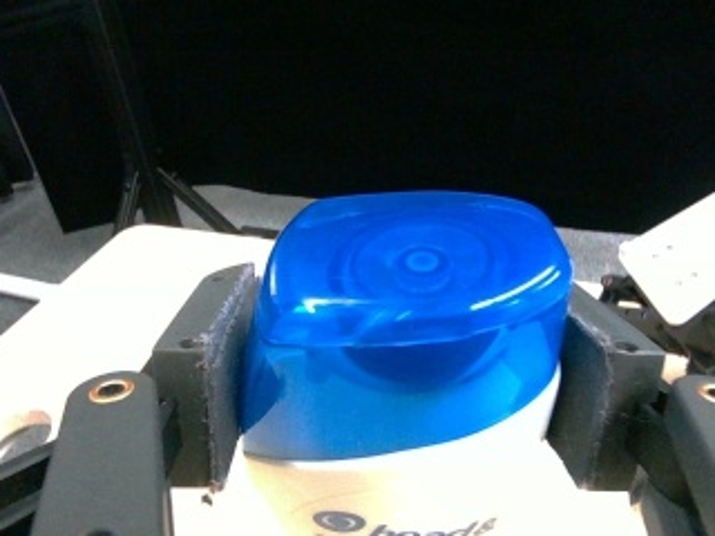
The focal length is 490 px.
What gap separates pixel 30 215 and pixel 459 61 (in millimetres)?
1780

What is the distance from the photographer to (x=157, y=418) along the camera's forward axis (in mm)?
61

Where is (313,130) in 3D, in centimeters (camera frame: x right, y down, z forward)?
(-12.4, -38.9, 136.9)

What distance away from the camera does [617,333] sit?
0.255 feet

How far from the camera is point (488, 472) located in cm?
7.8

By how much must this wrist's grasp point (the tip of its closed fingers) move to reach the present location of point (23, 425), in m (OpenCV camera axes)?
(-0.240, 0.103, 0.216)

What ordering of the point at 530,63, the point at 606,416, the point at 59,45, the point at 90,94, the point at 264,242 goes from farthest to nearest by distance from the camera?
the point at 90,94 → the point at 59,45 → the point at 530,63 → the point at 264,242 → the point at 606,416

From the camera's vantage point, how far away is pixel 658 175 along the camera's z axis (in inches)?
44.53

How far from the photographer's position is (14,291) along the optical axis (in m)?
1.48

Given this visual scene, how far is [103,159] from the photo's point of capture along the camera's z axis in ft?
4.79

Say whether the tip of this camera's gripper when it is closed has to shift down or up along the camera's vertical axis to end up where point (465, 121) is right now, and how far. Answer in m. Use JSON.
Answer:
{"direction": "up", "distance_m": 0.370}

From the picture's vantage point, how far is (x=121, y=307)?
0.41m

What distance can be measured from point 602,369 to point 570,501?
24.2 centimetres

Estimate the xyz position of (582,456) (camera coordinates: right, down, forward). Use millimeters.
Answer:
(36, 31, 80)

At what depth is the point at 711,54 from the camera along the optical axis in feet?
3.17

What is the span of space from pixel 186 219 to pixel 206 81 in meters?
0.60

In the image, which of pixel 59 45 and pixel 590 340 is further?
pixel 59 45

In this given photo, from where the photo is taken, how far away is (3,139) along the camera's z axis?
2.00m

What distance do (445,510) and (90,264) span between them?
1.556 feet

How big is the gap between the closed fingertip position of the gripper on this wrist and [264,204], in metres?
1.67

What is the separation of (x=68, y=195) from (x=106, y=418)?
165.2 cm

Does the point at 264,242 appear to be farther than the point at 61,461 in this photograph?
Yes

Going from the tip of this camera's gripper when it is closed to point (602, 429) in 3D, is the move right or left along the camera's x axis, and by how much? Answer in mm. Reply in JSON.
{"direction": "right", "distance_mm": 32}

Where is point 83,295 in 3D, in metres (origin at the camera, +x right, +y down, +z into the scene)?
(-0.245, 0.025, 0.423)

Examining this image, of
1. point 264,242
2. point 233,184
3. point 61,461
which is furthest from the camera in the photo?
point 233,184

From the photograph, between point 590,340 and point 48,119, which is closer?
point 590,340

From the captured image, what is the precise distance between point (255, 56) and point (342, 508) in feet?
4.53
